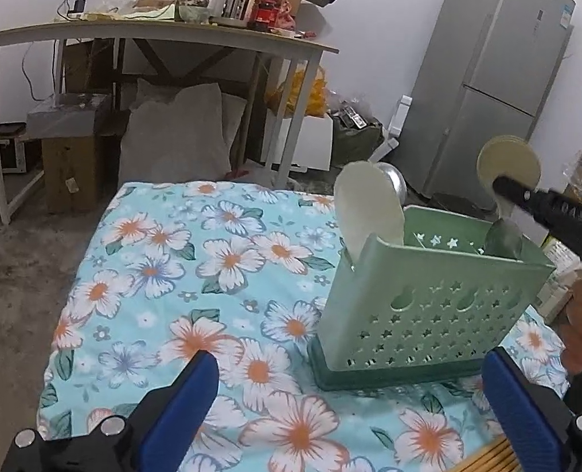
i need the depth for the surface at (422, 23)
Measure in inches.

76.9 in

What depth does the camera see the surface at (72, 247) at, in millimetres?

1067 mm

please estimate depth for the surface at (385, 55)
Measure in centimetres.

208.0 cm

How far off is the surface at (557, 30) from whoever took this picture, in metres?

1.406 m

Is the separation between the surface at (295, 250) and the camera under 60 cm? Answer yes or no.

yes

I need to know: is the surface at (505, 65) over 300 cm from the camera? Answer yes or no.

no

